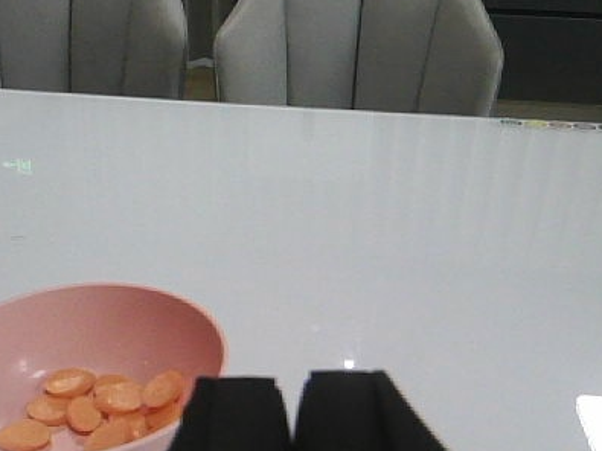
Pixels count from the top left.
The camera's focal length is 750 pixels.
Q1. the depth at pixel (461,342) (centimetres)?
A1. About 48.2 cm from the camera.

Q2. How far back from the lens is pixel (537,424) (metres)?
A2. About 0.413 m.

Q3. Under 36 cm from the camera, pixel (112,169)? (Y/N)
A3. N.

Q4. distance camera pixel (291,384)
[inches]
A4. The camera is 16.8 in from pixel (291,384).

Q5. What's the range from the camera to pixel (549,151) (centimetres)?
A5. Around 86.0 cm.

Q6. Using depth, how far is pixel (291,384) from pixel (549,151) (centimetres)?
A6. About 54.7 cm.

